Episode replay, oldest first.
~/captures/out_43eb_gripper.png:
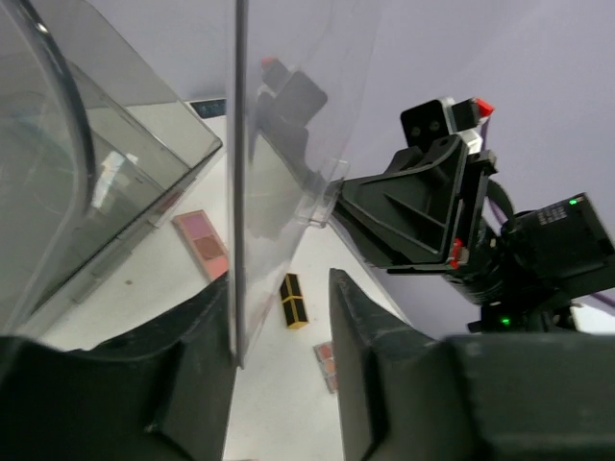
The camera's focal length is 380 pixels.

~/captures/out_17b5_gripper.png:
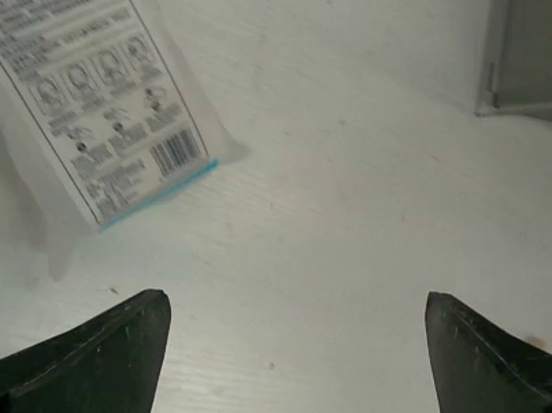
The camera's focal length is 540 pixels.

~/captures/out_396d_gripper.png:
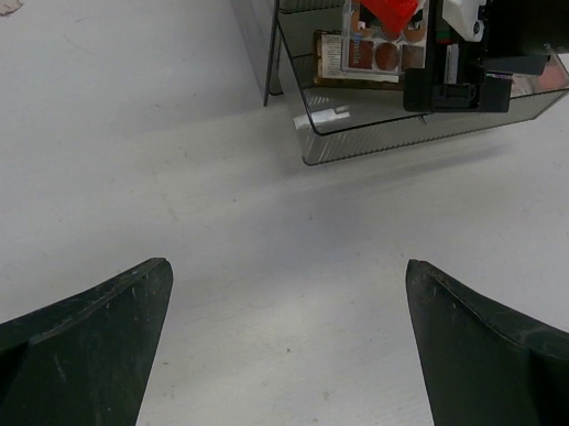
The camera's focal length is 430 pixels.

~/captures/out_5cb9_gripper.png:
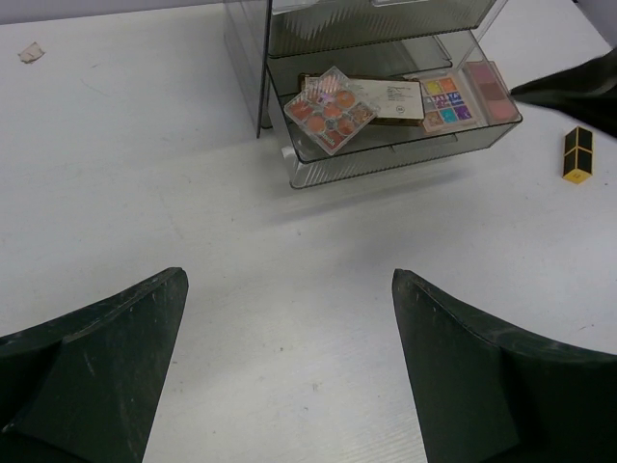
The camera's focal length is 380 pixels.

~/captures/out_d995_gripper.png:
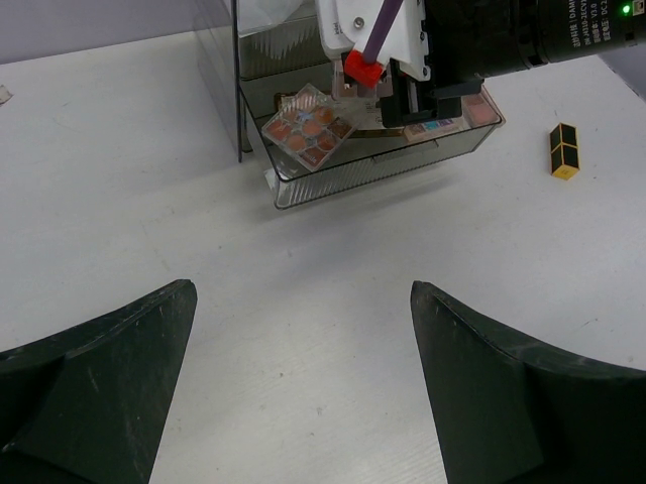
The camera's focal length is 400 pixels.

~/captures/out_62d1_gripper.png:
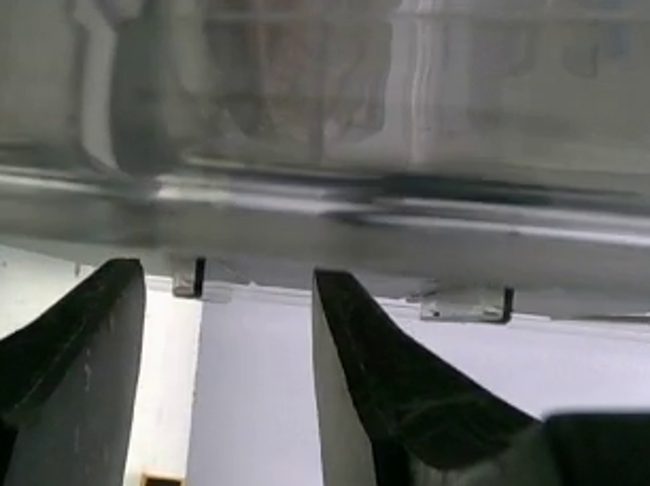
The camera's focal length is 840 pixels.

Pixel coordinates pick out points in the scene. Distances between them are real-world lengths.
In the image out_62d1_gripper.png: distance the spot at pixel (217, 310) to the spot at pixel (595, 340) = 32.7 centimeters
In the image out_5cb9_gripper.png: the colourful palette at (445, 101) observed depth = 41.7 centimeters
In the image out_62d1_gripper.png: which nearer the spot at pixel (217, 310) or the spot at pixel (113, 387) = the spot at pixel (113, 387)
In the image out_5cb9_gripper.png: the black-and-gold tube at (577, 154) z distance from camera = 47.5 centimeters
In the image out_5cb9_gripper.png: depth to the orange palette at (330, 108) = 36.9 centimeters
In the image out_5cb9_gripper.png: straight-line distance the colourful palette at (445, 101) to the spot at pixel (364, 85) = 10.0 centimeters
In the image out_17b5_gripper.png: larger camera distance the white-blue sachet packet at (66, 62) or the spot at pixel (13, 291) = the spot at pixel (13, 291)
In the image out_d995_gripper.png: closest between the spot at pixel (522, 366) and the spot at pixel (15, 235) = the spot at pixel (522, 366)
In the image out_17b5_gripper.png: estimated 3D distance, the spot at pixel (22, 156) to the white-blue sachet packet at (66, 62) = 5.4 centimeters
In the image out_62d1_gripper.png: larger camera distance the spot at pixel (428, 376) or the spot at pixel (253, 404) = the spot at pixel (253, 404)
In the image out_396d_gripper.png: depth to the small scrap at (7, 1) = 44.4 centimeters
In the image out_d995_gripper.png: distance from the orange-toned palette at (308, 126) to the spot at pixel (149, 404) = 31.8 centimeters
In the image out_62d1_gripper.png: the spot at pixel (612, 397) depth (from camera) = 74.2 centimeters
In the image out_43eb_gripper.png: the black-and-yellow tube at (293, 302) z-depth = 51.0 centimeters
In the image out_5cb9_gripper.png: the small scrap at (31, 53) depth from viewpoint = 43.0 centimeters
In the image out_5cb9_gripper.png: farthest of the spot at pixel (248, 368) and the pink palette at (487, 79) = the pink palette at (487, 79)
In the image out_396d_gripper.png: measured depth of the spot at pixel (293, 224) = 38.7 centimeters
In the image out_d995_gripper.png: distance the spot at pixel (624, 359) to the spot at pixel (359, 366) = 28.3 centimeters
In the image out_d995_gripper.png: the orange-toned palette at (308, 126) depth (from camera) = 38.3 centimeters
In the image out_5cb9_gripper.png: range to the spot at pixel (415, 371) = 11.9 centimeters
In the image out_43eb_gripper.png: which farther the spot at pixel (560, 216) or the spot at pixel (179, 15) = the spot at pixel (179, 15)
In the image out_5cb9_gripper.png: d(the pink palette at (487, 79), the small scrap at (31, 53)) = 51.8 centimeters
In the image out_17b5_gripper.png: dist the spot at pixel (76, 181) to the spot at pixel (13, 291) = 6.8 centimeters
